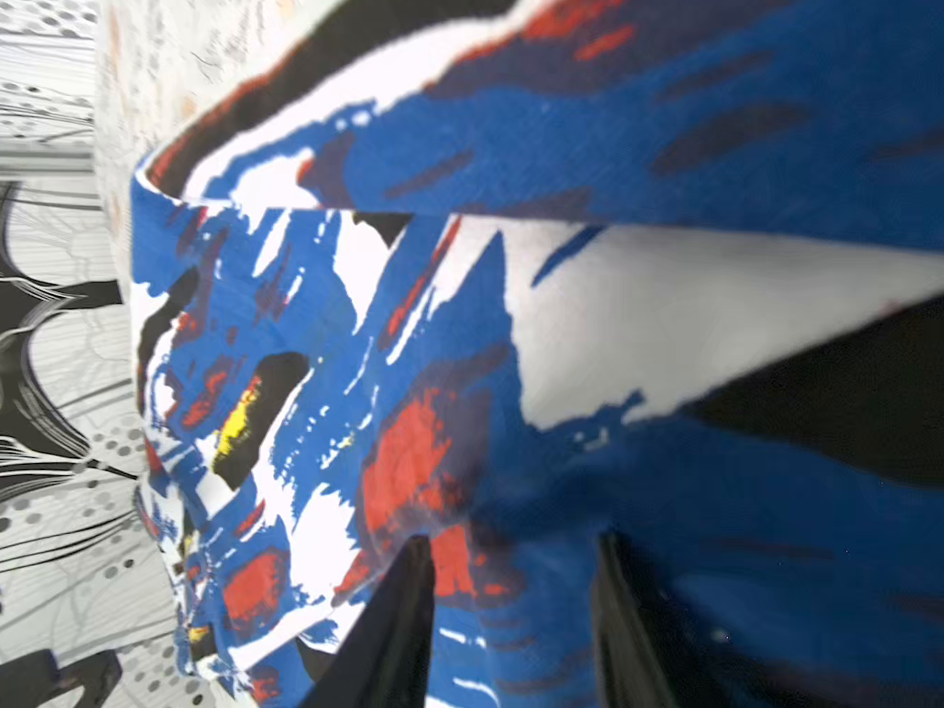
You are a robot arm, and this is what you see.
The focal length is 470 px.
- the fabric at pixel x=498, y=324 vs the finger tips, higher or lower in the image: higher
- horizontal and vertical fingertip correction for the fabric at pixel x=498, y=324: 0 centimeters to the left, then 4 centimeters up
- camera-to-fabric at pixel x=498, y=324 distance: 10 centimeters
